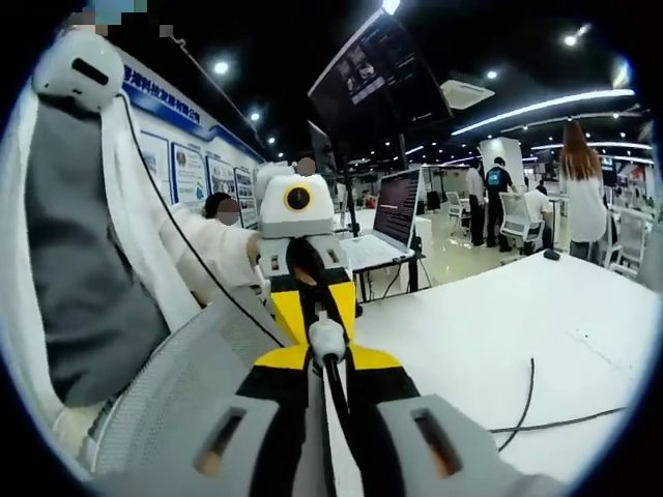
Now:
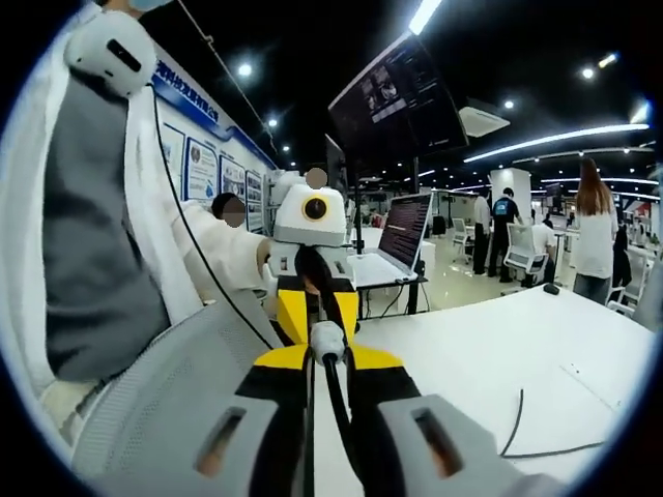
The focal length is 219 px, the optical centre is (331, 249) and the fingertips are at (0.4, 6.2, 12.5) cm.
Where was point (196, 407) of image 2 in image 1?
[204, 410]
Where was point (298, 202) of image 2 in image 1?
[280, 194]
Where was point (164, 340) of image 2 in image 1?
[165, 348]
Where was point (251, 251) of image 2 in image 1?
[241, 248]
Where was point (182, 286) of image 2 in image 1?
[178, 292]
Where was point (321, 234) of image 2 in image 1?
[309, 224]
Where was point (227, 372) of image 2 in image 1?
[231, 370]
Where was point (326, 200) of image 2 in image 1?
[309, 188]
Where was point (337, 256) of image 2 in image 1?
[329, 243]
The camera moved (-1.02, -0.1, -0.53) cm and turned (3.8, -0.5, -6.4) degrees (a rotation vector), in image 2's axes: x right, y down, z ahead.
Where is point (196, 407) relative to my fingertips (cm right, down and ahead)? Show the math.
Match in image 1: (204, 410)
Lens distortion: too large to triangulate
Depth ≈ 15.3 cm
Right of the camera ≈ -14.5 cm
Down from the camera ≈ 16.9 cm
Offset = (right, down, depth) − fingertips = (-14.5, 16.9, 15.3) − (0.4, 6.2, 12.5) = (-14.9, 10.7, 2.8) cm
Between the fingers? no
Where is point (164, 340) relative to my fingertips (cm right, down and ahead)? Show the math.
Match in image 1: (165, 348)
Lens distortion: too large to triangulate
Depth ≈ 16.6 cm
Right of the camera ≈ -17.8 cm
Down from the camera ≈ 9.6 cm
Offset = (right, down, depth) − fingertips = (-17.8, 9.6, 16.6) − (0.4, 6.2, 12.5) = (-18.2, 3.4, 4.1) cm
Between the fingers? no
